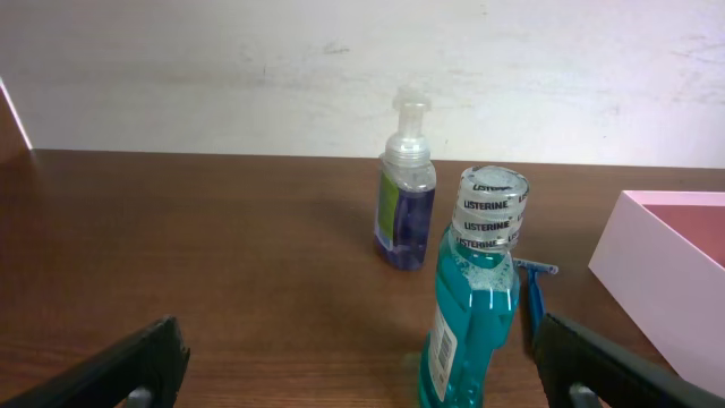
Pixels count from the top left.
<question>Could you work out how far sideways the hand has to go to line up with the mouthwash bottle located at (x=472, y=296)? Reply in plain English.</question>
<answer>For the mouthwash bottle located at (x=472, y=296): 5.2 centimetres to the right.</answer>
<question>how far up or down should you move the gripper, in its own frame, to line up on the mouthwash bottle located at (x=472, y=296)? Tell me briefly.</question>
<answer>It's 4.2 centimetres down.</answer>
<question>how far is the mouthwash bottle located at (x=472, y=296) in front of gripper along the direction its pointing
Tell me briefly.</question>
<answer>6.5 centimetres forward.</answer>
